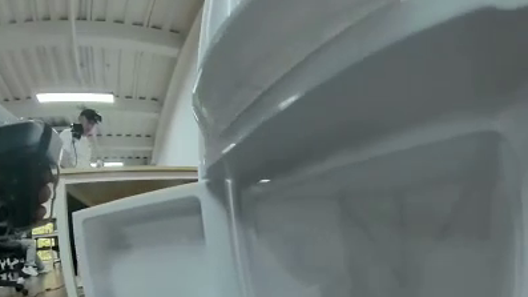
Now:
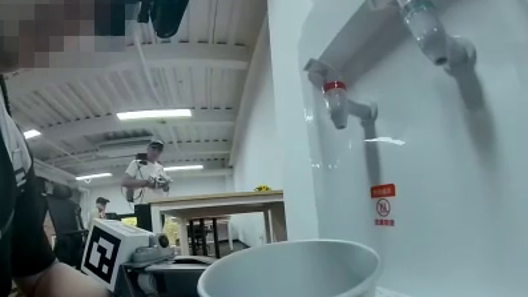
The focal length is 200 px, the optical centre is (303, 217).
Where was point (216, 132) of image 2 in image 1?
[139, 126]
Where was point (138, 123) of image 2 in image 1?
[58, 108]
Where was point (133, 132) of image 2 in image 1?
[51, 120]
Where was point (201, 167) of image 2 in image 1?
[120, 163]
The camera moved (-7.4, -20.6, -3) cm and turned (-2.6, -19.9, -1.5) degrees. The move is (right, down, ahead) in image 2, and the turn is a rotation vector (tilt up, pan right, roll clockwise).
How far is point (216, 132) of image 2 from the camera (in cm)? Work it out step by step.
Same point in image 1: (139, 126)
Lens distortion: too large to triangulate
Depth by eye ~ 406.1 cm
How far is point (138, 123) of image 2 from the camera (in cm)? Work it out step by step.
Same point in image 1: (58, 108)
Lens distortion: too large to triangulate
Depth by eye ~ 302.0 cm
